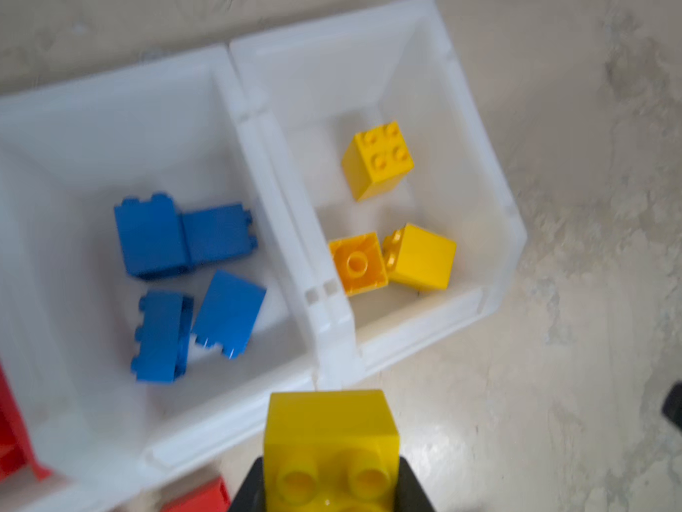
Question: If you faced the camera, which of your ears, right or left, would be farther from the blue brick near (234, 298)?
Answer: left

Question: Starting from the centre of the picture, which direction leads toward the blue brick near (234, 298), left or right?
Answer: left

